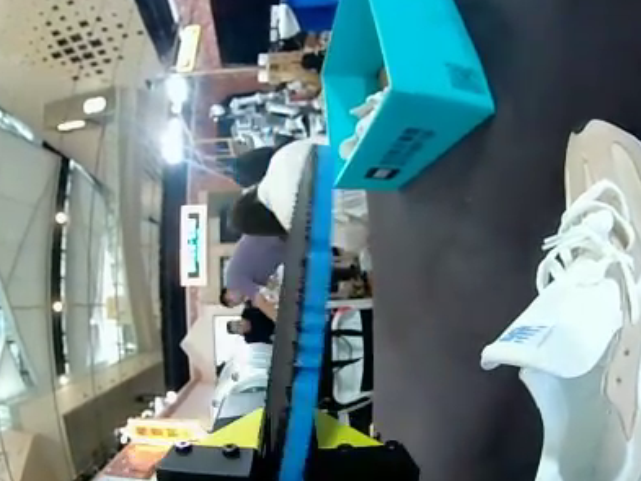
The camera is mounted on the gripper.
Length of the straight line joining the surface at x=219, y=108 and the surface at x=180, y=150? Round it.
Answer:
My estimate is 256 centimetres.
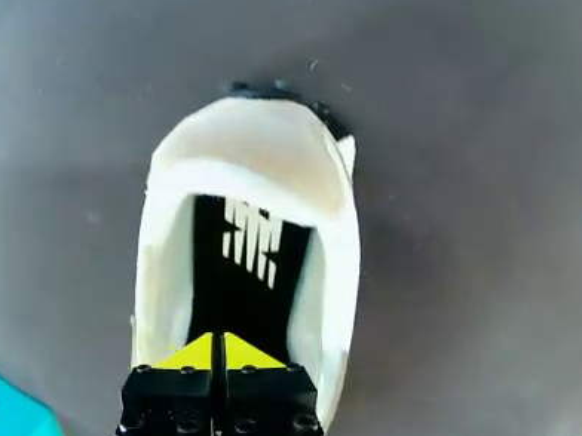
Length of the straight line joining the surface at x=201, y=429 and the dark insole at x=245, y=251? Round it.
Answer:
My estimate is 10 centimetres.
